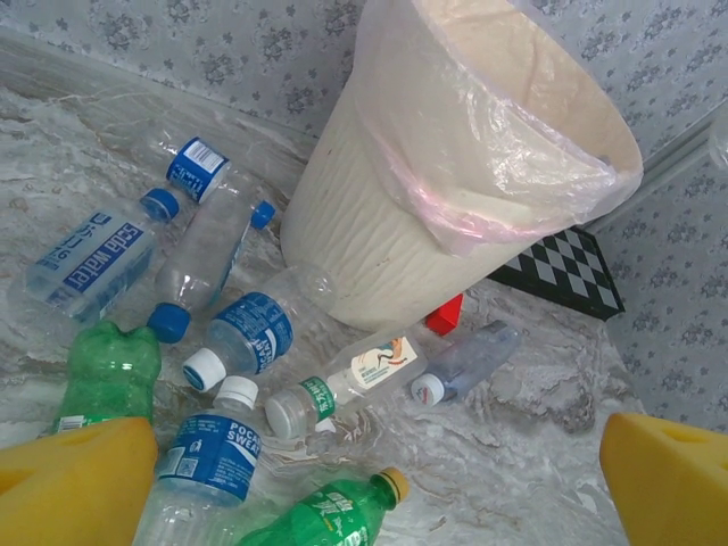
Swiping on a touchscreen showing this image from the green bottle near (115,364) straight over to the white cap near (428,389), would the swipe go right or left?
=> right
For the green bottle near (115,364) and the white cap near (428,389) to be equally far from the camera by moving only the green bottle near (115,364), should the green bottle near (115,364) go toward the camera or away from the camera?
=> away from the camera
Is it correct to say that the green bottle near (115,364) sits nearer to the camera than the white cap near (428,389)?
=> yes
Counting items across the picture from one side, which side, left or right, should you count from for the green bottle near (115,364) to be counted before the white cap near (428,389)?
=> left
